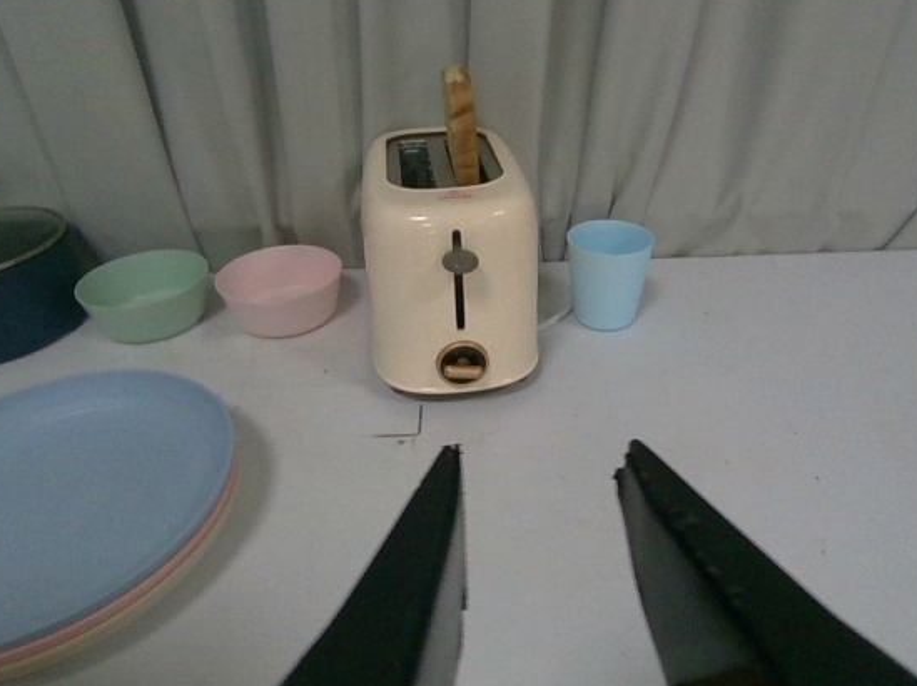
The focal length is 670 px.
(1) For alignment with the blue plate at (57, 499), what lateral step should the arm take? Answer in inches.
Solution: Looks like 10.7 in left.
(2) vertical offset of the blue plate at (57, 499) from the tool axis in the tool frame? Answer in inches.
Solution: It's 10.1 in down.
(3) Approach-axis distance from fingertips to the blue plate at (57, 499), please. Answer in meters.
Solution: Approx. 0.234 m.
